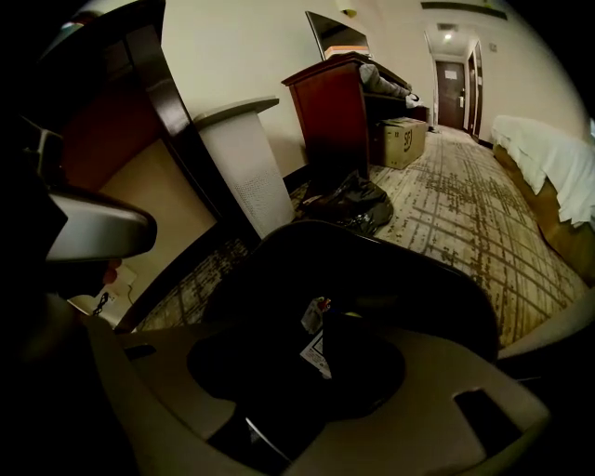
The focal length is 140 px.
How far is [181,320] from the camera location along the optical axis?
0.475 m

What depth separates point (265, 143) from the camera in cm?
46.0

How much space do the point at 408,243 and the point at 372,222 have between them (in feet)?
0.527

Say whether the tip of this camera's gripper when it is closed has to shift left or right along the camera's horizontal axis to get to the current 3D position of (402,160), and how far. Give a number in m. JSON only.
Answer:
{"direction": "right", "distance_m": 0.720}

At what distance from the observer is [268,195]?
0.553m

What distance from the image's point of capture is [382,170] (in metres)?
0.857

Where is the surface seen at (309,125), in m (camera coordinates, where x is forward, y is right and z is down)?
(0.693, 0.062, -0.680)

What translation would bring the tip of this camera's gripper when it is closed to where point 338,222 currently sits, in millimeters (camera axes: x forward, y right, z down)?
(446, 170, -122)

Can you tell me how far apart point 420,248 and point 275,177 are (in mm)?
631

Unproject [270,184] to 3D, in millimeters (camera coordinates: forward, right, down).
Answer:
(541, -116, -225)

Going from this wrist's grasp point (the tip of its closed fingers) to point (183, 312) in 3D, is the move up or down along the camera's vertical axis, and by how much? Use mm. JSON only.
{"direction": "down", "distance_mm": 288}

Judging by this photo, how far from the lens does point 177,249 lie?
60.7 centimetres

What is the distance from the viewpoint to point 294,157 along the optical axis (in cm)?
85.5

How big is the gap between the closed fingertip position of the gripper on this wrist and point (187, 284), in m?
0.806

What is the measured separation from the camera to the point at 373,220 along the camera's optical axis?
49.4 centimetres

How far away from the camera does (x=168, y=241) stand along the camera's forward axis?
1.847 feet

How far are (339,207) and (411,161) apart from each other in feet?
3.089

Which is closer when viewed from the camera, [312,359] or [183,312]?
[312,359]

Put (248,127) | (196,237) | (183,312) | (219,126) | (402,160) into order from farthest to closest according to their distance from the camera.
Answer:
(402,160) → (196,237) → (183,312) → (248,127) → (219,126)

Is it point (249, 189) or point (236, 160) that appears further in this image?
point (249, 189)

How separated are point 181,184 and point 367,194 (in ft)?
2.690

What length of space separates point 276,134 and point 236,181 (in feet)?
1.662

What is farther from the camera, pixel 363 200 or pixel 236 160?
pixel 363 200

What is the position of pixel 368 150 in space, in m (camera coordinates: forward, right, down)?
(0.595, 0.354, -0.454)

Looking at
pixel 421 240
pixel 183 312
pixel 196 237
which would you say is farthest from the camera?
pixel 196 237

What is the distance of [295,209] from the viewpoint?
791 millimetres

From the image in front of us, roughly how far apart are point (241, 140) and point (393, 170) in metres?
0.990
